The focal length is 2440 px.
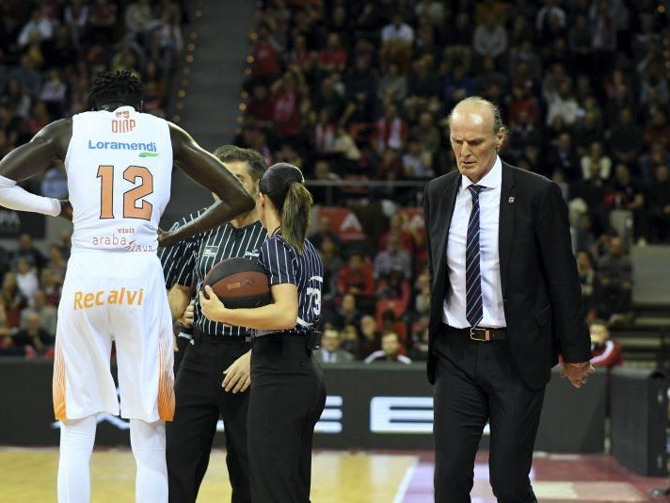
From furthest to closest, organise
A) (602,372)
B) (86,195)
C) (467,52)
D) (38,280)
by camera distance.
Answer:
(467,52) → (38,280) → (602,372) → (86,195)

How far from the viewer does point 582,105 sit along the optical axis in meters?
37.1

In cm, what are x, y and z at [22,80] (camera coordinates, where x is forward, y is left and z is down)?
(3930, 503, -275)

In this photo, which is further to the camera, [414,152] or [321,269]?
[414,152]

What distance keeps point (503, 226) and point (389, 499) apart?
7555mm

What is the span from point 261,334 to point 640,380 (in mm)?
11032

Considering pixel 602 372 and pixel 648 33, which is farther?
pixel 648 33

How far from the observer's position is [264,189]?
10.4m

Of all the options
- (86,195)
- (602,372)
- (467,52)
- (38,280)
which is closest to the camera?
(86,195)

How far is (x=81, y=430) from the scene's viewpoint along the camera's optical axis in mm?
9942

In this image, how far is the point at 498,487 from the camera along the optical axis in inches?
405

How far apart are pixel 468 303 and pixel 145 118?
157 centimetres

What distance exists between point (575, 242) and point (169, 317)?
72.9 feet

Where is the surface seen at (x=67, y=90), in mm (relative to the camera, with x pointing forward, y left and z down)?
(39081, 4280, -2565)

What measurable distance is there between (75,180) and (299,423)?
53.7 inches

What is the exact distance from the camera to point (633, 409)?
21.4 metres

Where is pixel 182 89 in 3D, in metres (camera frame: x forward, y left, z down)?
(41.51, 2.60, -2.76)

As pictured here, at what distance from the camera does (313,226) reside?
3319 centimetres

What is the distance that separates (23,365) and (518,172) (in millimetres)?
15110

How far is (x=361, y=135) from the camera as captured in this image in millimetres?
37249

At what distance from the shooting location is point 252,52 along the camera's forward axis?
41037 millimetres

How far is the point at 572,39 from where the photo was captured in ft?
128

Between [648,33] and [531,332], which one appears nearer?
[531,332]
